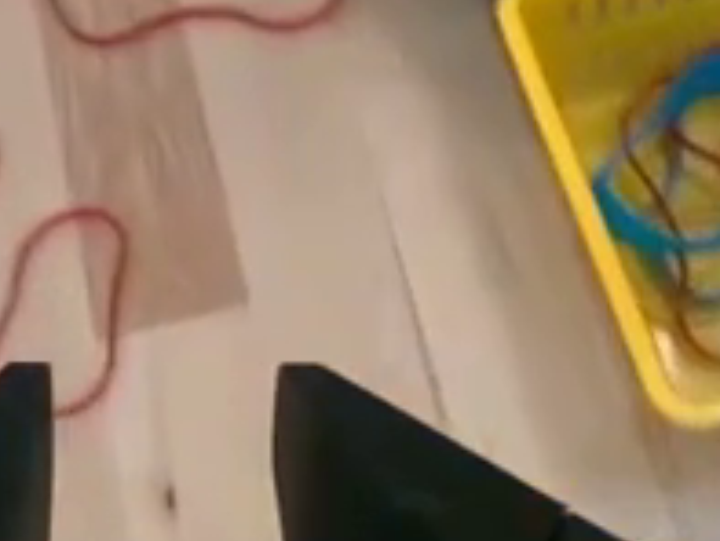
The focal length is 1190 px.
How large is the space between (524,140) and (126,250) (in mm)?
118

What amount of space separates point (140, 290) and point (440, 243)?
86 millimetres

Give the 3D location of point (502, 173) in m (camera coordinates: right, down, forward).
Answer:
(0.038, -0.027, 0.352)

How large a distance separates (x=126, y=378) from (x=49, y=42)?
0.117 meters

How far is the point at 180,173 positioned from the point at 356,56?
6.3cm

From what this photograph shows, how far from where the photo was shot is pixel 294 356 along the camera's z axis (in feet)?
1.115

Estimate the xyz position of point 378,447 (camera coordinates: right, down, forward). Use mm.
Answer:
(1, 13, 89)

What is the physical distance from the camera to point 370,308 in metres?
0.343

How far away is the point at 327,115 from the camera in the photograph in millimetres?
362

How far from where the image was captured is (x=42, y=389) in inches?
3.78

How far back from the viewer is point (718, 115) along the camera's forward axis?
346 millimetres

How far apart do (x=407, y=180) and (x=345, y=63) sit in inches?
1.68

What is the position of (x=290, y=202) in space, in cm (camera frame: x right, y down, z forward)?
(-2.1, -2.0, 35.4)

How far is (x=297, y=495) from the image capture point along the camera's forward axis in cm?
9.9

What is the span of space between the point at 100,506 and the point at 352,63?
5.93 inches

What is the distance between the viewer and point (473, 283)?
13.51 inches

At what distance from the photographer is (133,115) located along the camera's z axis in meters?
0.367

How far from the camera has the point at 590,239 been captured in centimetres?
28.5
